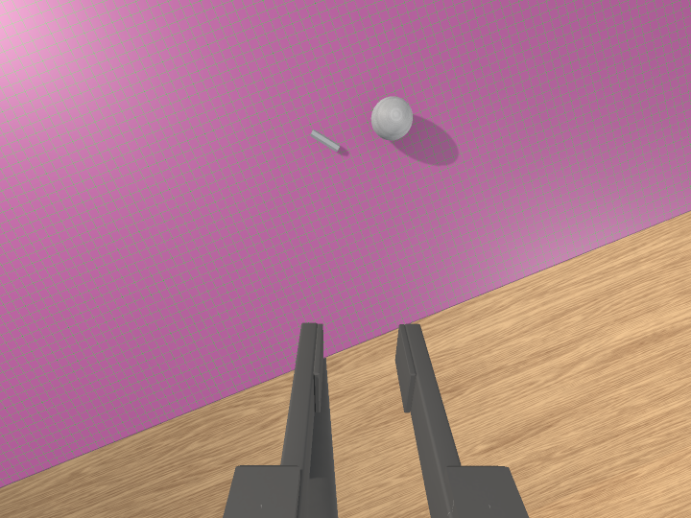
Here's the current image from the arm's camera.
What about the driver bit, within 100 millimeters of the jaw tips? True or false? false
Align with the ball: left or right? That's right.
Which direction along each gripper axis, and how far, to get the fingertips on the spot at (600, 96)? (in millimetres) Move the gripper 265 millimeters right, 74 millimeters up and 295 millimeters forward.
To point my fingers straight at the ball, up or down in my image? Direction: up.
